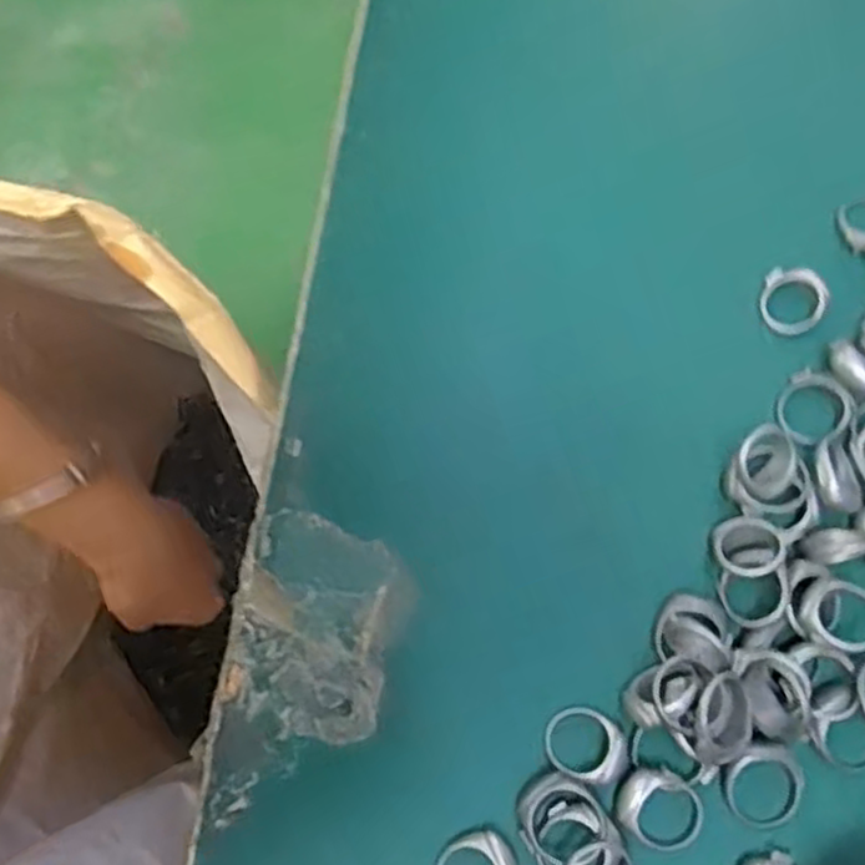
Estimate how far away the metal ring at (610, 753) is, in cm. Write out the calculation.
Endpoints: (544, 746), (627, 746)
Physical span ≈ 2.5 cm
Span in the image = 627 − 544 = 83 px
Focal length ≈ 900 px
Distance from the camera = focal length × physical span ÷ span in the image = 900 × 2.5 ÷ 83 = 27.1 cm
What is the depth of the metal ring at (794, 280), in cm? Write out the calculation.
Endpoints: (757, 302), (830, 302)
Physical span ≈ 2.5 cm
Span in the image = 830 − 757 = 73 px
Distance from the camera = focal length × physical span ÷ span in the image = 900 × 2.5 ÷ 73 = 30.8 cm
